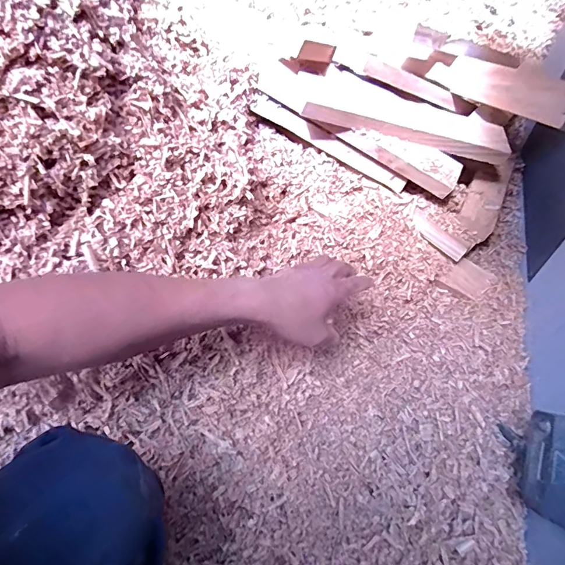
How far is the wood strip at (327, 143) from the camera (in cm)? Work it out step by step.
Edge pixels: (254, 101), (402, 188)
Real span: about 29.3 cm
Apparent span = sqrt((402 - 254)^2 + (188 - 101)^2) = 172 px
Focal length: about 410 px
Distance from the camera = focal length * real span / apparent span = 410 * 29.3 / 172 = 69.8 cm
